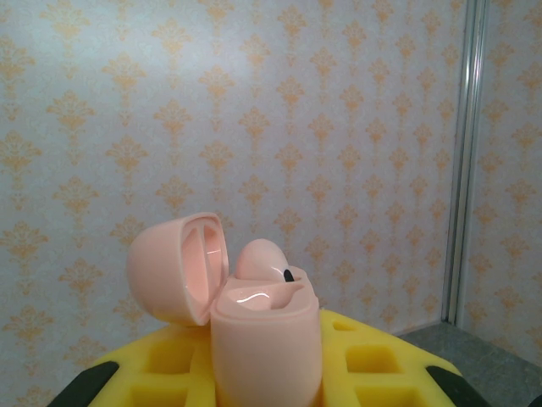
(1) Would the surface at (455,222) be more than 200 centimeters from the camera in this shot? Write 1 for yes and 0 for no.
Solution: 0
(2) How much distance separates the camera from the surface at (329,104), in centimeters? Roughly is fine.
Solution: I'd say 66 centimeters.
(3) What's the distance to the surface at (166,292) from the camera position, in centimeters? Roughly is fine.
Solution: About 7 centimeters from the camera.
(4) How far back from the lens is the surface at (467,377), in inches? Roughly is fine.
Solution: It's 24 inches away.
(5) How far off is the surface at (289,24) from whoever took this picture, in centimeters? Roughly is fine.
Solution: I'd say 60 centimeters.
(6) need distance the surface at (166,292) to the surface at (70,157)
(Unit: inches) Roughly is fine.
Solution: Just about 20 inches.
